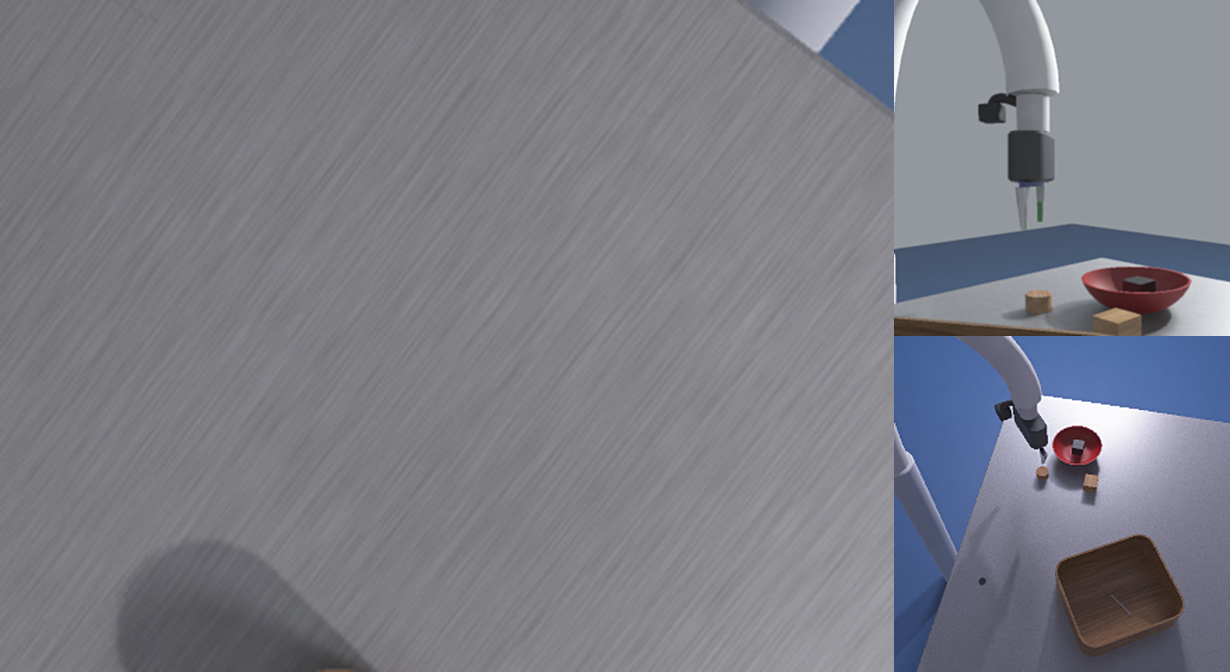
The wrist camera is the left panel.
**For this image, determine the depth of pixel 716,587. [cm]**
The depth is 22.7 cm.

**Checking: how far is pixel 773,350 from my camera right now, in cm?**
I'd estimate 22.8 cm.

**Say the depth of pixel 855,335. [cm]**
It's 22.7 cm away.

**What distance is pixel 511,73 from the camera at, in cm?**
That's 23.4 cm.

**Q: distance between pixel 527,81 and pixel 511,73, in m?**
About 0.003 m apart.

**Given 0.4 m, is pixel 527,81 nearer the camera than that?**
yes

